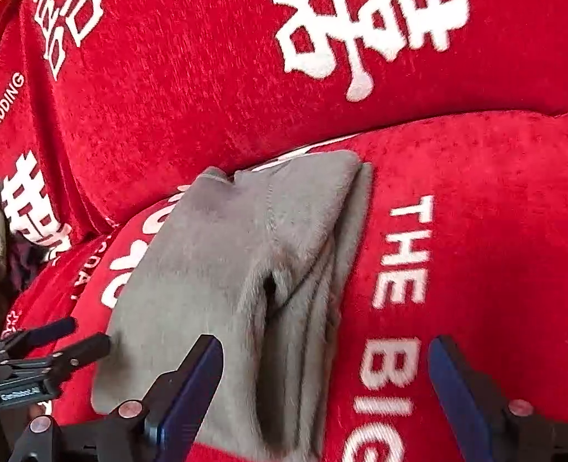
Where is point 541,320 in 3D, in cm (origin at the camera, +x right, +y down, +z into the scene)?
(14.7, 5.0, 15.0)

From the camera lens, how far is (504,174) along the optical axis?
0.23m

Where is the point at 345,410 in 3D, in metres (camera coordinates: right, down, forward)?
(0.034, 0.104, 0.175)

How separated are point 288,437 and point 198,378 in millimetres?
111

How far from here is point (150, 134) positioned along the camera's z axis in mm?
422

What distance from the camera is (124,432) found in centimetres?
6.5

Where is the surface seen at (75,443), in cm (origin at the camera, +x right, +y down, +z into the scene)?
(-5.6, 5.3, 6.3)

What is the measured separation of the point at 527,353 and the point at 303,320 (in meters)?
0.14

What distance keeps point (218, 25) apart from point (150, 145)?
0.19 meters

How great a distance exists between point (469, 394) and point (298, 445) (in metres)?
0.13

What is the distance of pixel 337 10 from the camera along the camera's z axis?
26.6cm

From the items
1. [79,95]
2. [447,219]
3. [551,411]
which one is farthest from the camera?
[79,95]

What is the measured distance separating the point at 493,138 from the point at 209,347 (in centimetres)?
30.5

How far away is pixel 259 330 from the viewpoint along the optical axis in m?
0.19

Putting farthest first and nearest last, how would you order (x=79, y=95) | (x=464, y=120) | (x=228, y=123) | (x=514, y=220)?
(x=79, y=95)
(x=228, y=123)
(x=464, y=120)
(x=514, y=220)

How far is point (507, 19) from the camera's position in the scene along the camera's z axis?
0.730 feet

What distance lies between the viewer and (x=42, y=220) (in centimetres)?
69.6

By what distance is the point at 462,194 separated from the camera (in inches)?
9.50

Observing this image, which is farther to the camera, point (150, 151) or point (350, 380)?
point (150, 151)

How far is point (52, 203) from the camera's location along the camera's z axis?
0.62 m

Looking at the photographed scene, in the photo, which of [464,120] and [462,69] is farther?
[464,120]

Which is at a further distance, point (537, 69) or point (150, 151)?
point (150, 151)

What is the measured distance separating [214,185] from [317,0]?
22.5 cm
